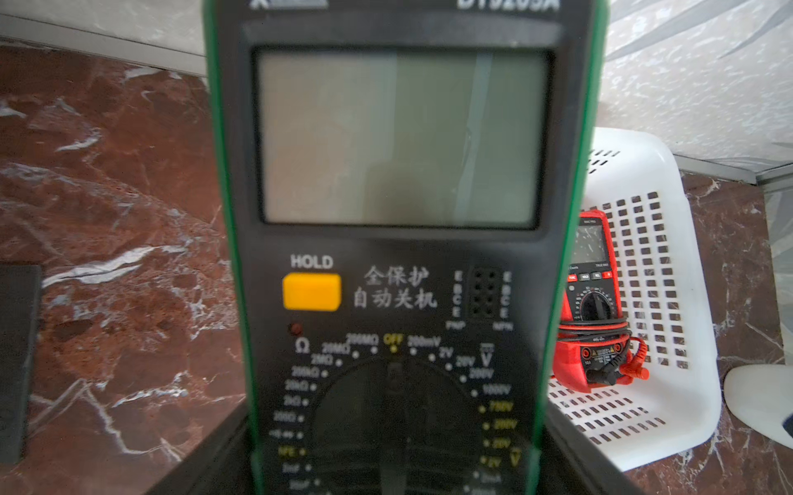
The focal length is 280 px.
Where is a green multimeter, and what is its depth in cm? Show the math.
Location: (406, 117)
Edge pixels: (230, 247), (570, 247)
Size in pixels = 570 - 230 = 340 px
True size: about 8.2 cm
Distance = focal length * true size / size in pixels = 280 * 8.2 / 340 = 6.8 cm
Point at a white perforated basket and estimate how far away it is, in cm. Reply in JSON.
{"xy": [645, 420], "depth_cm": 24.3}
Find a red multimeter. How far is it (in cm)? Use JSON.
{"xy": [593, 358], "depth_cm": 27.4}
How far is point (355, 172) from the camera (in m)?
0.07
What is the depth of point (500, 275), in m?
0.07
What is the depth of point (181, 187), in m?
0.27
